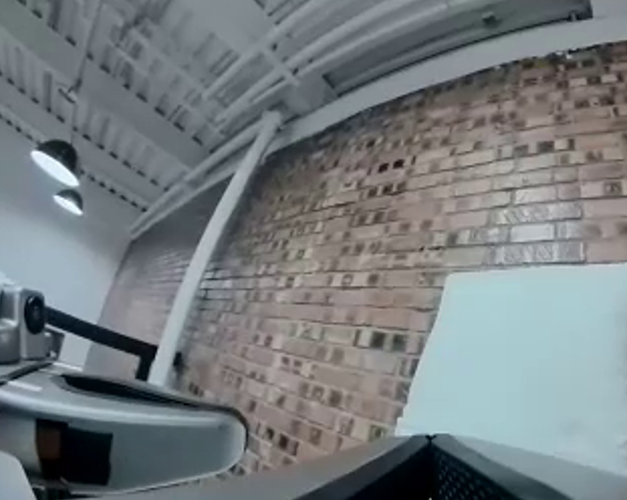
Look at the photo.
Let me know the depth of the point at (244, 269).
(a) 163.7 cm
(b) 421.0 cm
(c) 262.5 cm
a
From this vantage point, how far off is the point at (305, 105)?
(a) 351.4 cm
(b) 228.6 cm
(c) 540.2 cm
b
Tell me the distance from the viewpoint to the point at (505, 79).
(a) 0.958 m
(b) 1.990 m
a
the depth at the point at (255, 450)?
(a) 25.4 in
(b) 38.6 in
b
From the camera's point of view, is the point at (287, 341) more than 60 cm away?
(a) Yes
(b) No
a
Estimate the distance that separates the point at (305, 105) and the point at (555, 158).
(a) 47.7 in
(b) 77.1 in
b
